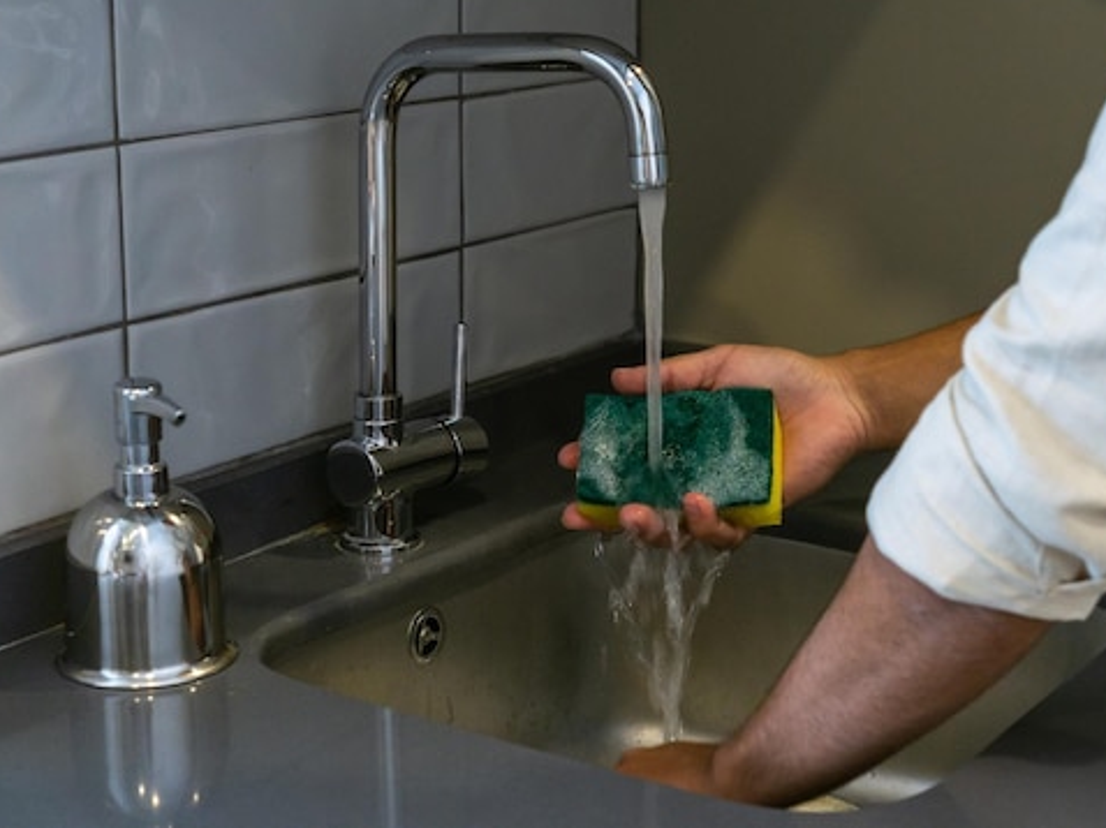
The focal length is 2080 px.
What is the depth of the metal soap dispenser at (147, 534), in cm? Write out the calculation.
Edge pixels: (147, 378), (147, 688)
Actual span: about 16.0 cm
Apparent span = 688 - 378 = 310 px
Distance = focal length * actual span / apparent span = 2080 * 16.0 / 310 = 107.4 cm
